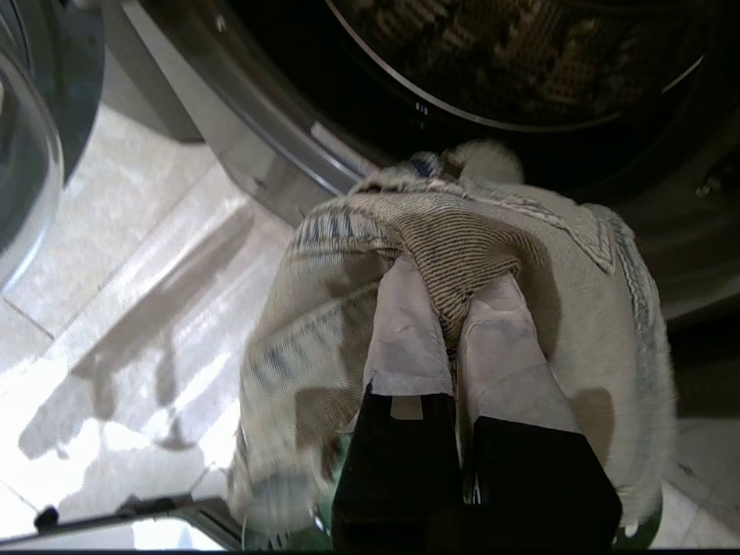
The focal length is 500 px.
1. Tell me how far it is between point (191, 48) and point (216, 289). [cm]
46.3 centimetres
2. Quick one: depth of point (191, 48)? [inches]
19.1 inches
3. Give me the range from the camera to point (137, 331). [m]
0.856 metres
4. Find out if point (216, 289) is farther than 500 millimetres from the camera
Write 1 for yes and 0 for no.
1
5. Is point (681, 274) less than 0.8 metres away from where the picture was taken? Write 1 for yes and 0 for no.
1
